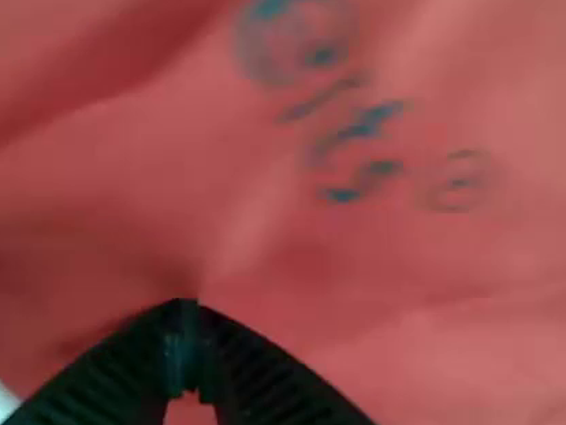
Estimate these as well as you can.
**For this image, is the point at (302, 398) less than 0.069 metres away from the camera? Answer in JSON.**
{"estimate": false}

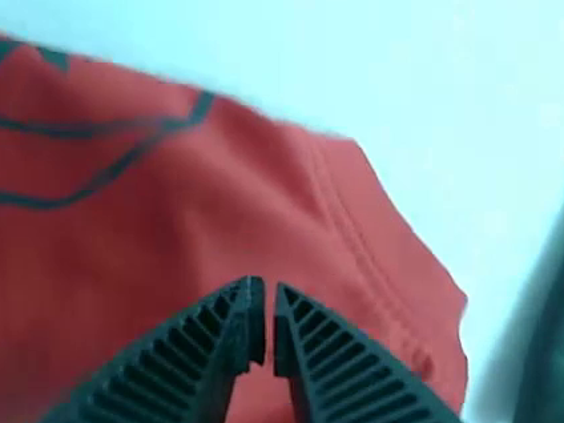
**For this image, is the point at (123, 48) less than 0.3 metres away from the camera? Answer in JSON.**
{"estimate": true}

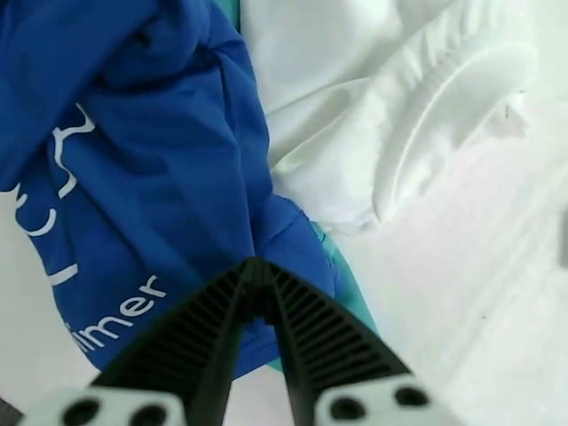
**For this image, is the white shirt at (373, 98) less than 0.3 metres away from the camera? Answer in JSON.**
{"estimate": true}

